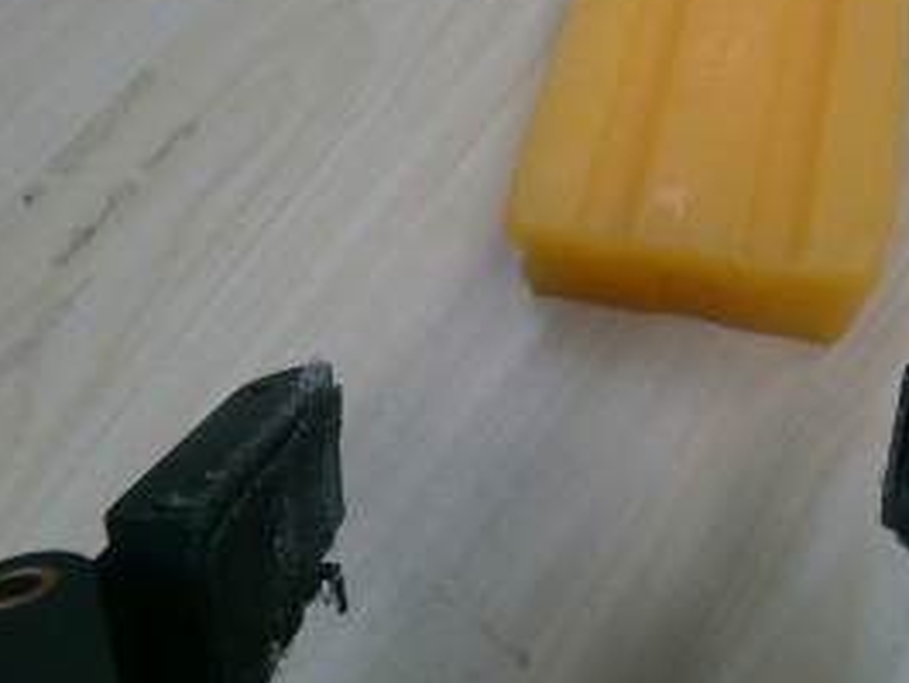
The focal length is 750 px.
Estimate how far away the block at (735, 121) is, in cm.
14.1
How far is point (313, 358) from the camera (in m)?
0.17
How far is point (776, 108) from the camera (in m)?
0.14
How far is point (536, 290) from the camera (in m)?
0.16
